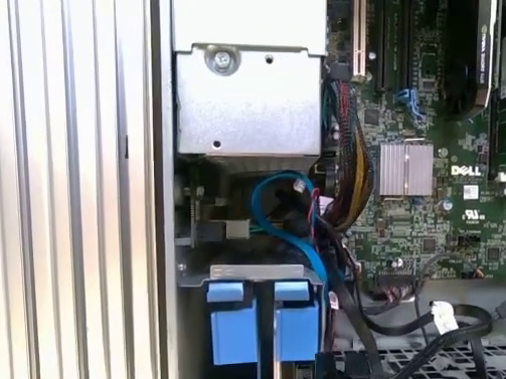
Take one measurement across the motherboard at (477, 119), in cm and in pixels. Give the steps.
Actual span ≈ 18.1 cm
Endpoints: (477, 32), (477, 265)
Span in pixels = 265 − 32 = 233 px
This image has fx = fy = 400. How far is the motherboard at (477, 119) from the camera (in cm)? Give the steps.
Depth = focal length × actual span / span in pixels = 400 × 18.1 / 233 = 31.1 cm
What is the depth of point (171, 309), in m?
0.17
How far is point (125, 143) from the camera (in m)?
0.33
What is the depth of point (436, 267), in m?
0.34
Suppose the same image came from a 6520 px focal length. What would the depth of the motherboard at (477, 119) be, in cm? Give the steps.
Depth = focal length × actual span / span in pixels = 6520 × 18.1 / 233 = 506.5 cm
